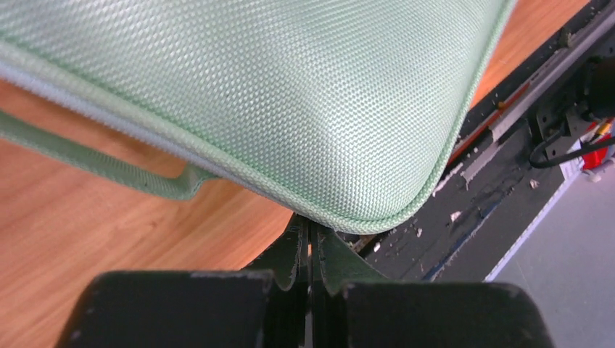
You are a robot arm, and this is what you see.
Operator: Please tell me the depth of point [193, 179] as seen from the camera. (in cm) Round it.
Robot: Approximately 17 centimetres
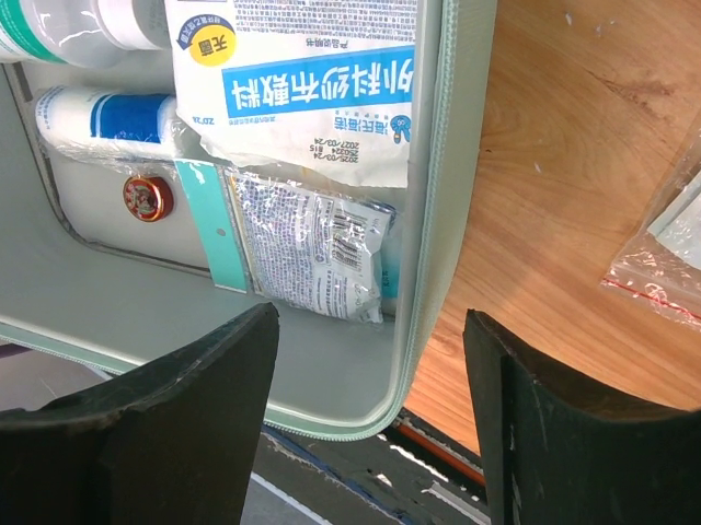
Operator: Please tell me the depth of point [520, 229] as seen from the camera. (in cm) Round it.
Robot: Approximately 20 centimetres
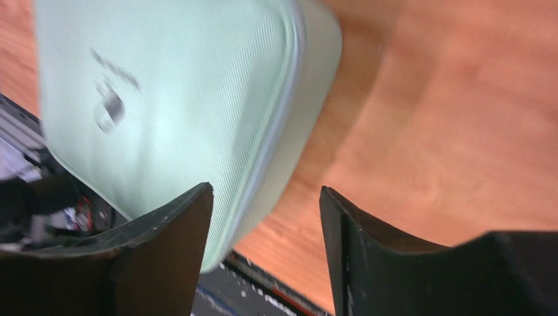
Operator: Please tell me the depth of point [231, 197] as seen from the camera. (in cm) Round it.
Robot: Approximately 19 centimetres
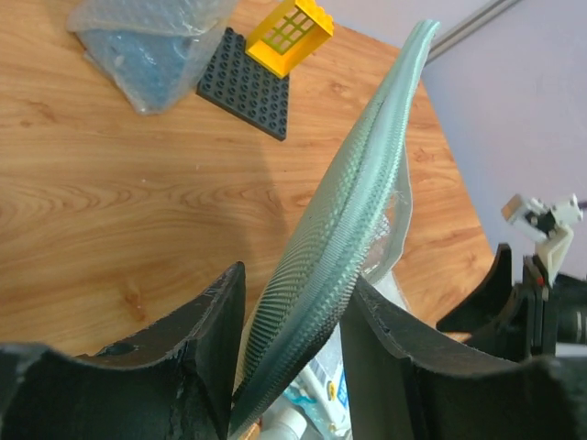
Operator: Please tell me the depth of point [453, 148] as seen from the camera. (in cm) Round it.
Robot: Approximately 95 centimetres
